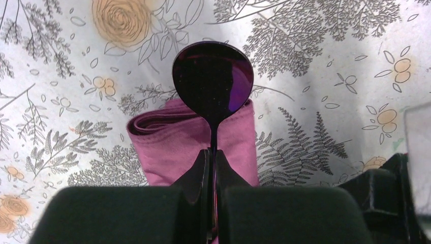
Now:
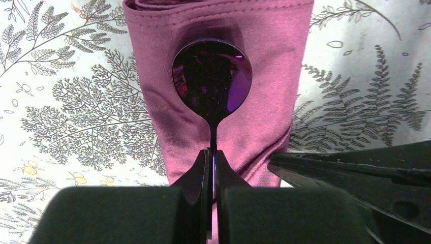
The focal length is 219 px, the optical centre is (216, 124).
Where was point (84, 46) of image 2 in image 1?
[81, 150]
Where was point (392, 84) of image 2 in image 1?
[305, 129]
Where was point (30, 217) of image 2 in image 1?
out of view
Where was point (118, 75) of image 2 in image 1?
[108, 164]
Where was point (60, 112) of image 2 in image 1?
hidden
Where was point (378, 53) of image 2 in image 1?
[283, 112]
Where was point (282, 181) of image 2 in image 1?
hidden
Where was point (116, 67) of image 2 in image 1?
[105, 159]
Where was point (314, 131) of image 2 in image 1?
[264, 174]
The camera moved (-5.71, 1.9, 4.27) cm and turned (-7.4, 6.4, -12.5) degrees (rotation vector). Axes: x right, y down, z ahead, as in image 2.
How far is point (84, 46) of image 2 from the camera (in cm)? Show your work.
Match in image 1: (81, 150)
Lens distortion: small
Corrected for the turn = (81, 150) rotated by (7.4, -6.4, 12.5) degrees = (45, 88)
Disparity in y = 88 − 46 = 42 px
Pixels from centre = 88 − 124 = -36 px
Depth = (focal length × move down − pixels from centre × move ahead) / disparity = (219 × 1.9 − (-36) × 4.27) / 42 = (416.1 − (-153.72)) / 42 = 569.82 / 42 = 13.6 cm
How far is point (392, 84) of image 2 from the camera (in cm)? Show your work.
Match in image 1: (305, 129)
Lens distortion: small
Corrected for the turn = (305, 129) rotated by (7.4, -6.4, 12.5) degrees = (278, 117)
Disparity in x = 278 − 392 = -114 px
Pixels from centre = 278 − 216 = 62 px
Depth = (focal length × move right − pixels from centre × move ahead) / disparity = (219 × (-5.71) − 62 × 4.27) / (-114) = (-1250.49 − 264.74) / (-114) = -1515.23 / (-114) = 13.3 cm
